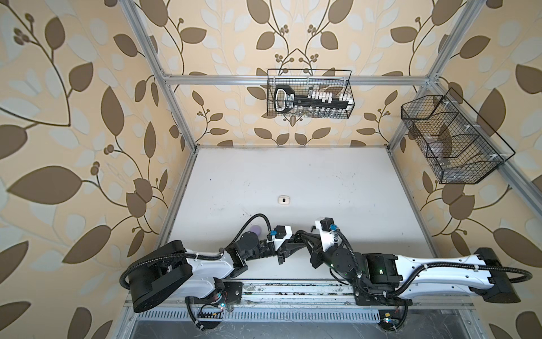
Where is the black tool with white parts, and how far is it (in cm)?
(285, 100), 85.7 cm
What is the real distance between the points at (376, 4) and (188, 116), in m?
0.955
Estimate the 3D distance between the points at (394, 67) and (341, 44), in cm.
26.3
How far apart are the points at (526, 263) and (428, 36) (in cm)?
81.6
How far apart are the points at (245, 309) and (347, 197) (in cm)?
63.6
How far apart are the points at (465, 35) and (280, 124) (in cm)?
81.9
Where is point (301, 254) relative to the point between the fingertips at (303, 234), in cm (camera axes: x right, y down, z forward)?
-0.3, 6.8, 1.1
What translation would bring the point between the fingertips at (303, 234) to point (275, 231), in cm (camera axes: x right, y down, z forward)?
-9.0, -3.2, -6.9
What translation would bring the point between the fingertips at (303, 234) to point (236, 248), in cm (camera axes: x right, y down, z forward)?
-20.3, 1.3, -8.5
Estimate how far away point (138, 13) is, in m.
0.765
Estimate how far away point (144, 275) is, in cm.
44.5
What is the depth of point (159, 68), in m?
0.895
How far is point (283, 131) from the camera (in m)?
1.179
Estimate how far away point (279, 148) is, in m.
1.222
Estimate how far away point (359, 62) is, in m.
0.885
